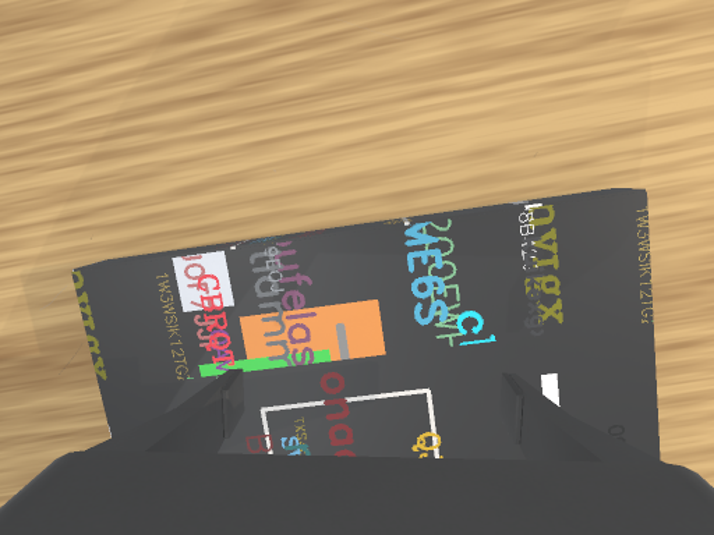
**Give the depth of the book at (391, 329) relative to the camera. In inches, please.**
7.6

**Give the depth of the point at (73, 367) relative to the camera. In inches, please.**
9.0

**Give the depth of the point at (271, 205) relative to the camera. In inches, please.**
8.3

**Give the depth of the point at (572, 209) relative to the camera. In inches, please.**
7.1

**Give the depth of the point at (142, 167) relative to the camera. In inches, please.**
8.3

